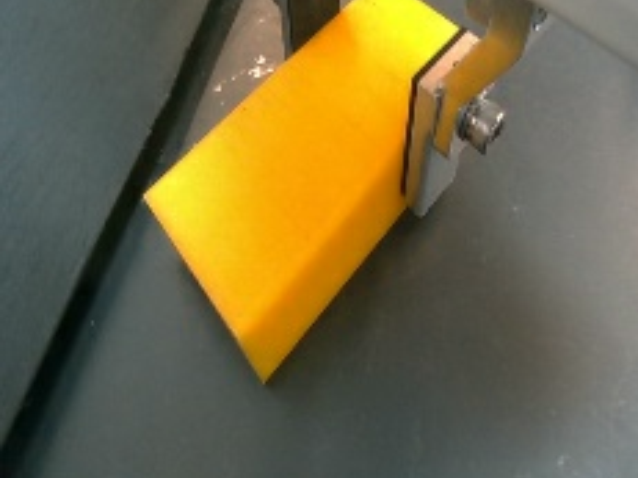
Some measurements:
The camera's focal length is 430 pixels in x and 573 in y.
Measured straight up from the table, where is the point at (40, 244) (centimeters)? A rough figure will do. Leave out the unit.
2
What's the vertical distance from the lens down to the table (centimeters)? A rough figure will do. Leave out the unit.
12
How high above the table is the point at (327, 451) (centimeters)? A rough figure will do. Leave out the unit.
0
